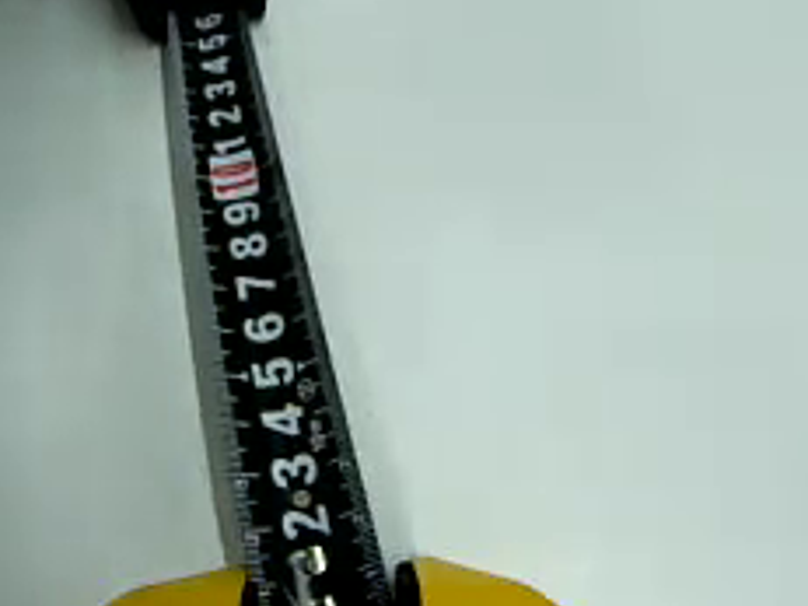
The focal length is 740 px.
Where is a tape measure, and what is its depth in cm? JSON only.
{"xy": [271, 397], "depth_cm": 13.7}
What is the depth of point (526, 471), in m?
0.137
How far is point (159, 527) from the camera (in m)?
0.134
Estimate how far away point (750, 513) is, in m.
0.127
